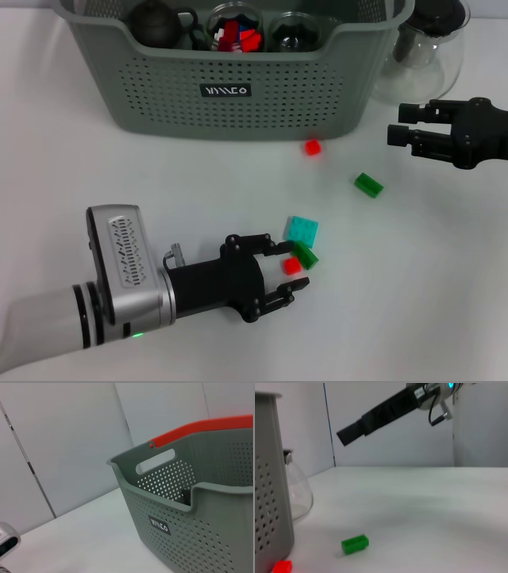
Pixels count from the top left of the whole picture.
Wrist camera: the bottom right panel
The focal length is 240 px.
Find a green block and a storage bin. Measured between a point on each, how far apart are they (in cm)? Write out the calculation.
Green block: pixel (355, 544), depth ~ 29.5 cm
Storage bin: pixel (270, 485), depth ~ 26.2 cm
Difference in the image plane ~ 11.4 cm
Depth difference = 29.5 - 26.2 = 3.3 cm
Straight-line distance = sqrt(difference in the image plane**2 + depth difference**2) = sqrt(11.4**2 + 3.3**2) = 11.9 cm
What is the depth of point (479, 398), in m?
0.670
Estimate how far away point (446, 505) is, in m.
0.420
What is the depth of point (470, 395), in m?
0.674
